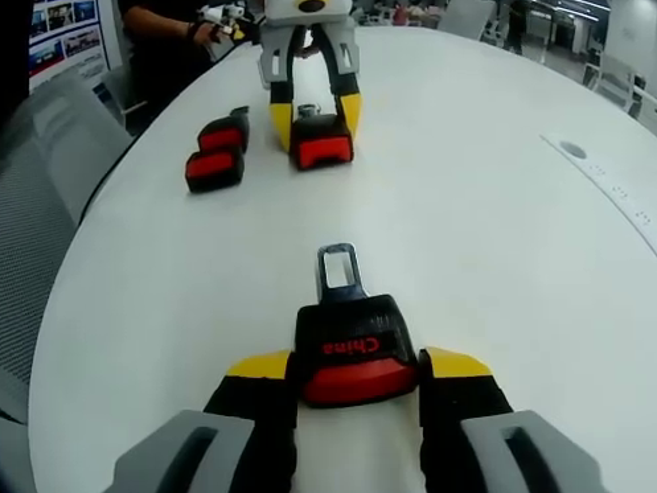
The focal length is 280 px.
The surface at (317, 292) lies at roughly 15.6 cm from the camera.
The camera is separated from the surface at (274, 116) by 23.7 cm.
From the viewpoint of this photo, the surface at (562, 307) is 12.5 cm away.
